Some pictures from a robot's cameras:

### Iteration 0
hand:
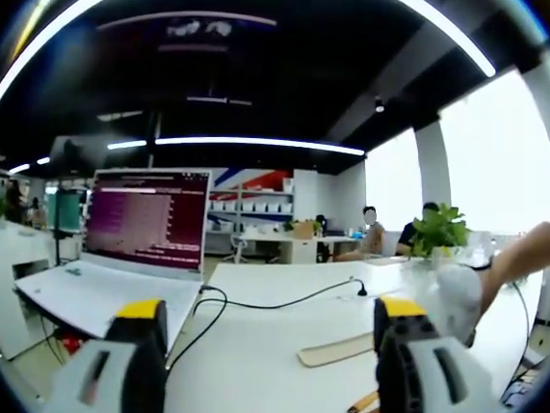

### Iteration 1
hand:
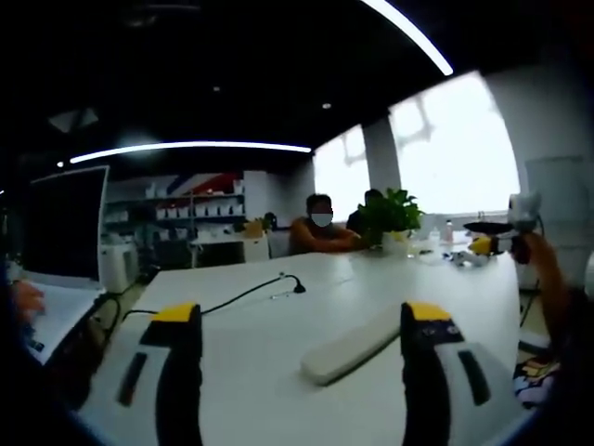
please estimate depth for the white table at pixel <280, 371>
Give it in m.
0.22 metres
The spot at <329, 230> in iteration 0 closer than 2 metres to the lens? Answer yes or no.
no
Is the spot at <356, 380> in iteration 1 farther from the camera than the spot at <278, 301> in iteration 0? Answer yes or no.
no
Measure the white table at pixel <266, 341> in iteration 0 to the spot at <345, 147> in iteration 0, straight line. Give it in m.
4.31 metres
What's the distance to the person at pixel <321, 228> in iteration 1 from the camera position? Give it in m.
1.51 metres
